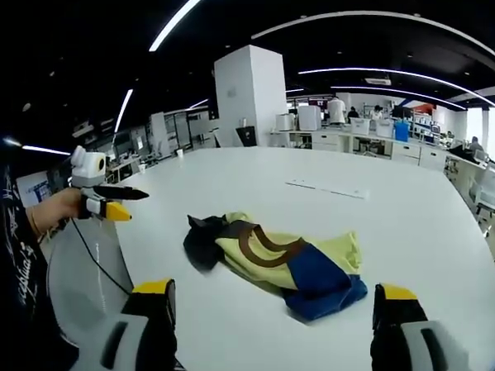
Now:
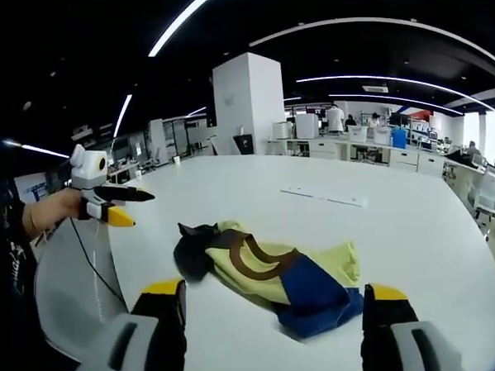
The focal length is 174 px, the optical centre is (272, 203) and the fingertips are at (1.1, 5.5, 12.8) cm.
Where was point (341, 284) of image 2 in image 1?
[344, 271]
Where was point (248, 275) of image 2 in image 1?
[257, 263]
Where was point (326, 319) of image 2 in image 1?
[330, 303]
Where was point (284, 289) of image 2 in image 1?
[291, 276]
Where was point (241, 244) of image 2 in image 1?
[249, 234]
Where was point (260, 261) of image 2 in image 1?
[268, 250]
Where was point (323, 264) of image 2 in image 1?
[327, 252]
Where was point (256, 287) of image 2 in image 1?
[265, 273]
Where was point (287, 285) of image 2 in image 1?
[295, 272]
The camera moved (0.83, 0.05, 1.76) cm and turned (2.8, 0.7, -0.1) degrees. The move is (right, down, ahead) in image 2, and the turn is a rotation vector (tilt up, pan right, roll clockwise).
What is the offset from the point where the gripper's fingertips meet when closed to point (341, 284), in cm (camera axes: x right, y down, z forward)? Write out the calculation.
In image 1: (344, 271)
Lens distortion: too large to triangulate
Depth by eye ≈ 22.3 cm
Right of the camera ≈ 10.3 cm
Down from the camera ≈ 12.0 cm
From the fingertips = (right, down, depth) - fingertips = (10.3, 12.0, 22.3) - (1.1, 5.5, 12.8) = (9.2, 6.5, 9.5) cm
If I closed now, would that point be between the fingertips? no
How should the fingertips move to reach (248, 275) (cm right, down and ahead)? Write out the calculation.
In image 1: (257, 263)
Lens distortion: small
Corrected for the turn = (257, 263) rotated by (-2.8, -0.7, 0.1) degrees = (254, 273)
Shift in x = 254 - 248 = 6 px, too small to triangulate
Depth by eye ≈ 25.2 cm
Right of the camera ≈ -3.7 cm
Down from the camera ≈ 11.2 cm
From the fingertips = (right, down, depth) - fingertips = (-3.7, 11.2, 25.2) - (1.1, 5.5, 12.8) = (-4.8, 5.7, 12.4) cm
If I closed now, would that point be between the fingertips? no
